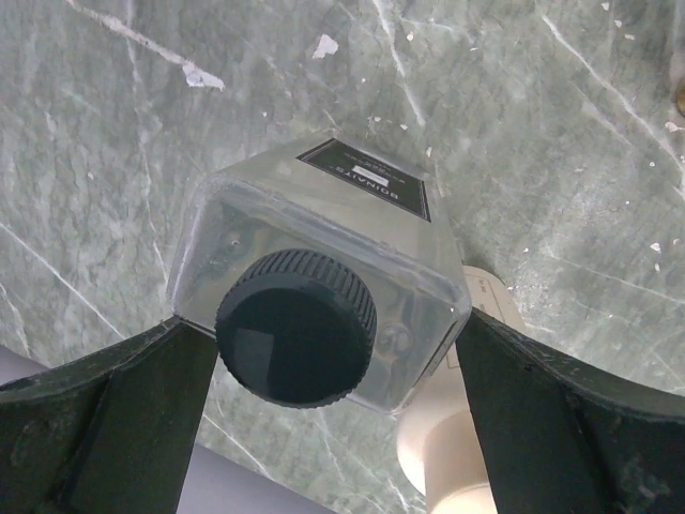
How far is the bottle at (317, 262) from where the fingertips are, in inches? 2.4
